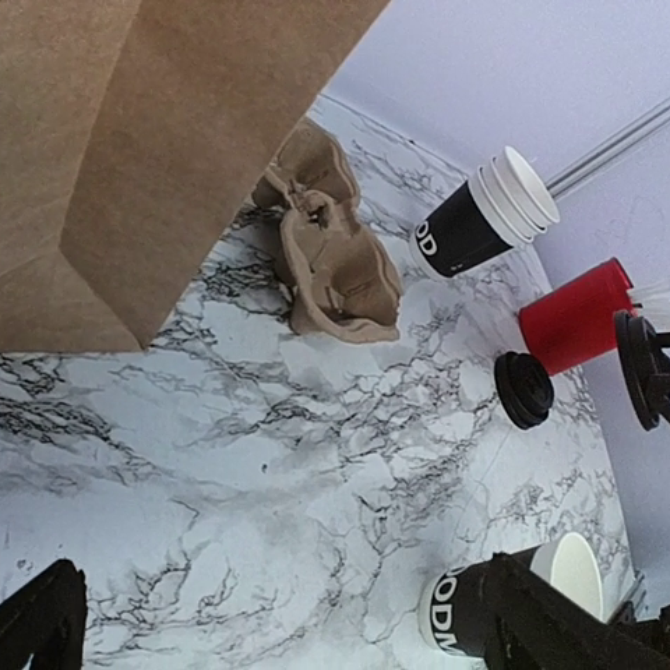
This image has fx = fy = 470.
In which lateral direction, left or right, does the brown paper bag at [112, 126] sit relative to the gripper? Answer: Left
how far away is the brown paper bag from the camera in this shot
In inches, please. Answer: 5.5 inches
how far in front of the tool tip is the black lid at [525, 387], along the approach
In inches, please. Answer: 13.0 inches
L/R offset to the black lid at [525, 387] from the tips, in inches? Answer: 10.2 inches right
